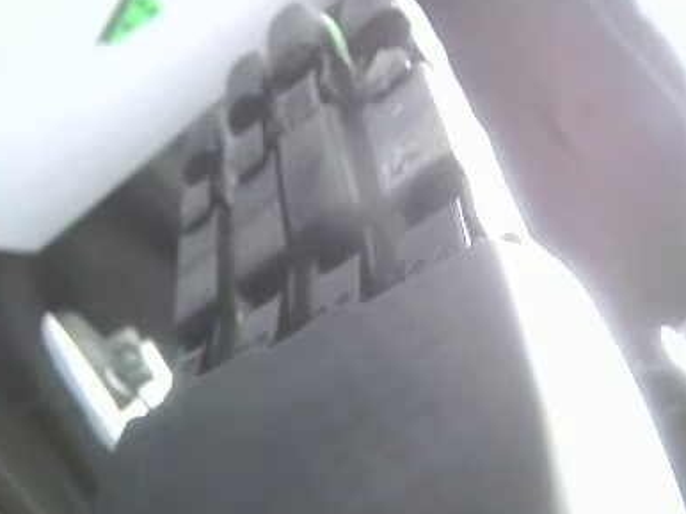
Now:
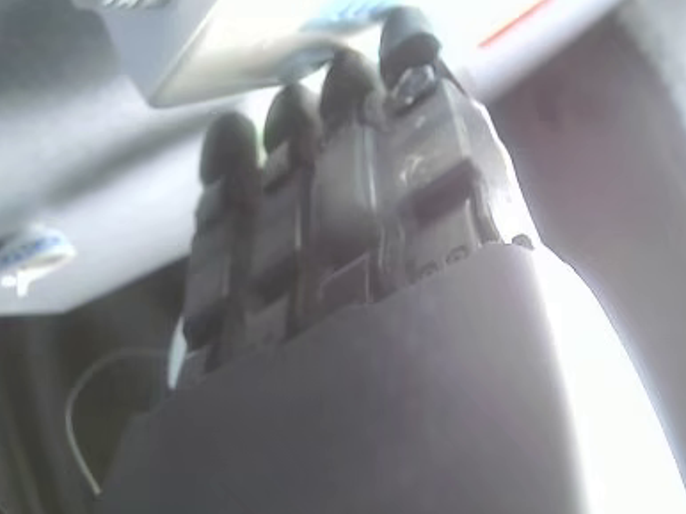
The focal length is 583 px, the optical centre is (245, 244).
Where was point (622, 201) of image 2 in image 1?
[520, 2]
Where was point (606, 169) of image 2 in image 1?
out of view
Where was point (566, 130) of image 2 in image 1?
out of view
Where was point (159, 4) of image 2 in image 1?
out of view
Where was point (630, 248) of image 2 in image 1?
[536, 44]
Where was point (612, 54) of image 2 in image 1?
out of view
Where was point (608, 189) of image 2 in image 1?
out of view
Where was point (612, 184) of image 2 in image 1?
out of view
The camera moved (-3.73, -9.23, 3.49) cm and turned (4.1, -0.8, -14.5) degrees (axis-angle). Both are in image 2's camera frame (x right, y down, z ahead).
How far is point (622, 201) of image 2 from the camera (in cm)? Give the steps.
In image 1: (520, 2)
Lens distortion: small
Without the rotation = (520, 2) rotated by (-4.1, 0.8, 14.5) degrees = (570, 123)
Disparity in y = 123 − 201 = -78 px
Pixels from centre = 123 − 244 = -121 px
Depth = (focal length × move down − pixels from centre × move ahead) / disparity = (583 × (-9.23) − (-121) × 3.49) / (-78) = (-5381.09 − (-422.29)) / (-78) = -4958.8 / (-78) = 63.6 cm
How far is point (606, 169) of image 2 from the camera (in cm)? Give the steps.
In image 1: out of view, so can't triangulate
Depth by eye ≈ 64.2 cm
